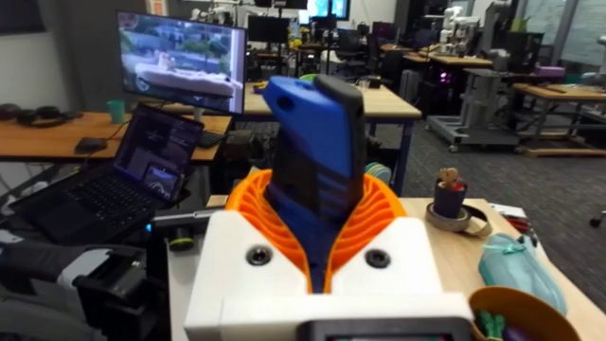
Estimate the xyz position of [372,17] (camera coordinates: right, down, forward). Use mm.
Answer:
(1313, -2975, 6954)

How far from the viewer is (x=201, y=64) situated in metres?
1.515

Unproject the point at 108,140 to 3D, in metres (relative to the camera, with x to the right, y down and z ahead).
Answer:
(-0.930, -0.116, 1.621)

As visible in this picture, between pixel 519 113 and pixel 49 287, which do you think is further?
pixel 519 113

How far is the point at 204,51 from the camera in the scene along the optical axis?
1.486 metres

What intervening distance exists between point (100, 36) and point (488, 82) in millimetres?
4143

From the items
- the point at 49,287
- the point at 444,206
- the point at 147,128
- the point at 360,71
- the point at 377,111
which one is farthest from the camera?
the point at 360,71

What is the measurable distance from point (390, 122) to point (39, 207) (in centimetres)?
193.8

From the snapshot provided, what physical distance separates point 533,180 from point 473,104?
1284 mm

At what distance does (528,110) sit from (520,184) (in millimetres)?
1940

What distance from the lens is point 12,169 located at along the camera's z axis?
275.1 cm

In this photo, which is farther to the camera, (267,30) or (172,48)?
(267,30)

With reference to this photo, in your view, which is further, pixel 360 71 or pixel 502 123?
pixel 360 71

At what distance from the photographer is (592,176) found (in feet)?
11.242

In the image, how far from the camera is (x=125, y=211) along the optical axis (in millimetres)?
903

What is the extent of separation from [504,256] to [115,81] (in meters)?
3.511

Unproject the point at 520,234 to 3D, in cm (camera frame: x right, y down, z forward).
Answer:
(50.7, 16.4, 82.3)

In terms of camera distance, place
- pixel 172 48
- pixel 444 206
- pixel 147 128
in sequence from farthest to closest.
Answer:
pixel 172 48
pixel 147 128
pixel 444 206

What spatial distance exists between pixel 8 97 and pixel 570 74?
249.80 inches

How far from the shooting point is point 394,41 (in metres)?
6.807

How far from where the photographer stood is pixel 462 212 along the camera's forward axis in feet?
2.883

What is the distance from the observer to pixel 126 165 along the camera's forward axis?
1.041 metres

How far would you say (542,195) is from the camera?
300.1 cm
